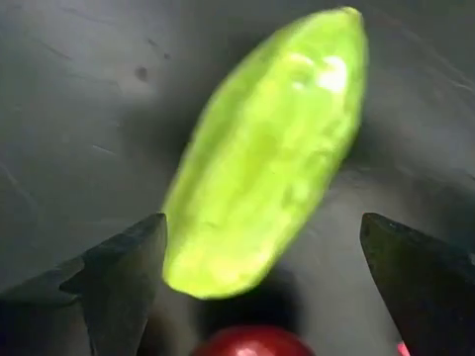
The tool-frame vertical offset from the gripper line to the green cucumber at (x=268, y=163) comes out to 0.024 meters up.
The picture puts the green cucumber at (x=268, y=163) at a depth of 0.102 meters.
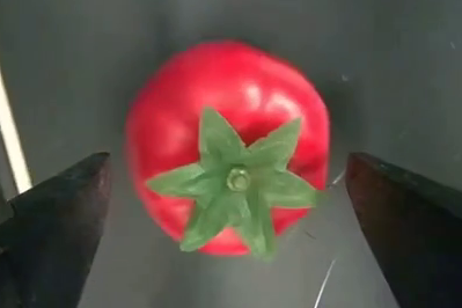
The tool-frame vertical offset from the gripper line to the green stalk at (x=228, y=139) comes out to 0.013 meters up.
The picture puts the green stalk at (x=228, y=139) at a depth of 0.102 meters.
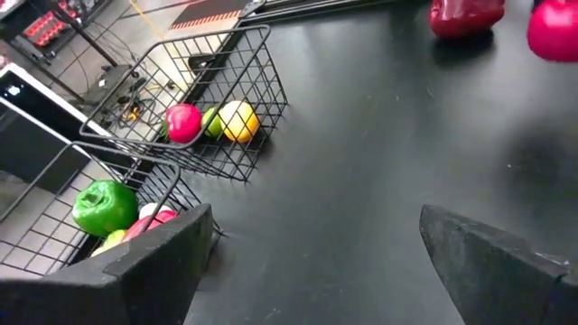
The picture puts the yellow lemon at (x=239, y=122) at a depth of 0.435 meters.
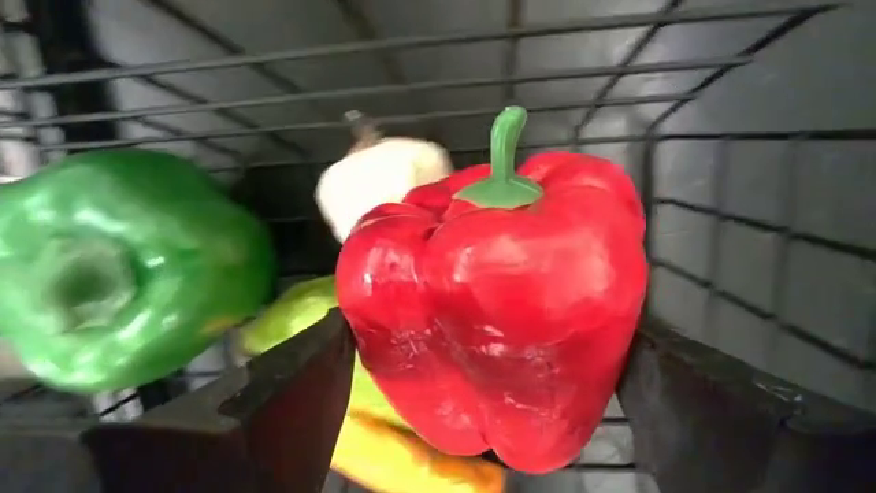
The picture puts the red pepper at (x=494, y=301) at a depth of 0.076 meters.
